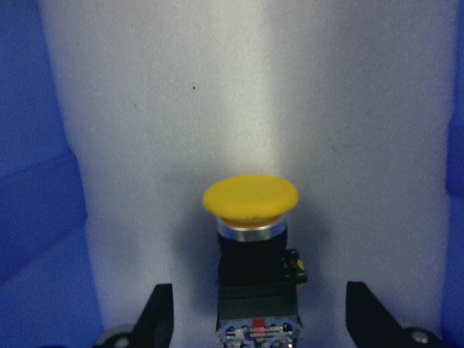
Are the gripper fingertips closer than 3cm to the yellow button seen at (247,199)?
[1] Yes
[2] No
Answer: [2] No
